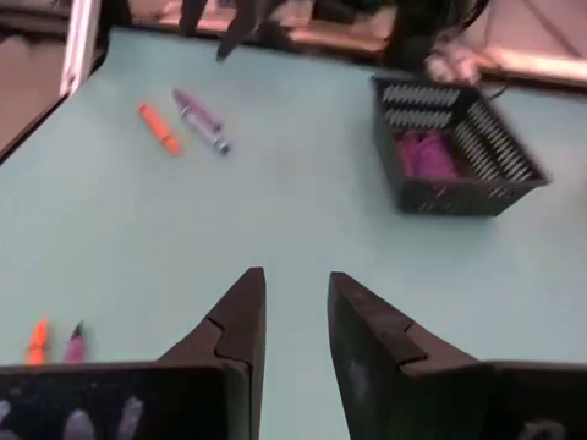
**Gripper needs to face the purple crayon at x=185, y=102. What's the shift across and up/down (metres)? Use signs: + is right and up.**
(-0.09, 0.03)

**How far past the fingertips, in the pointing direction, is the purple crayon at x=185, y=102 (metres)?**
0.34

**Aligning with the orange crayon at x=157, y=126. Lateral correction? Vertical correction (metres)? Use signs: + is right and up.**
(-0.11, 0.01)

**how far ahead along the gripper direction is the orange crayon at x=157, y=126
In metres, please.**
0.29

